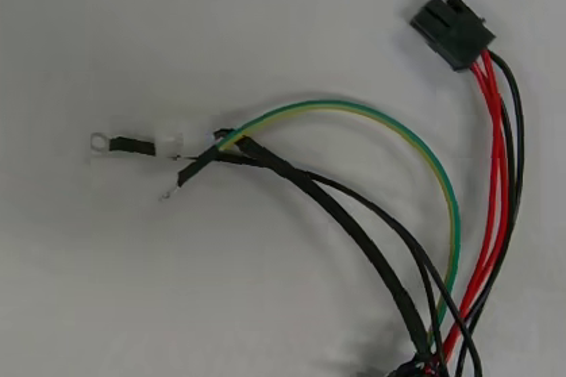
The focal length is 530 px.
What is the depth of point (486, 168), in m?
0.20
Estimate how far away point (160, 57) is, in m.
0.20
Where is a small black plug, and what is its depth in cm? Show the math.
Location: (451, 27)
Edge pixels: (425, 4), (479, 55)
Size in the image = √((479 - 425)² + (55 - 4)²) = 74 px
Physical size ≈ 2.6 cm
Depth = focal length × physical size / size in the image = 530 × 2.6 / 74 = 18.6 cm
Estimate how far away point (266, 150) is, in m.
0.20
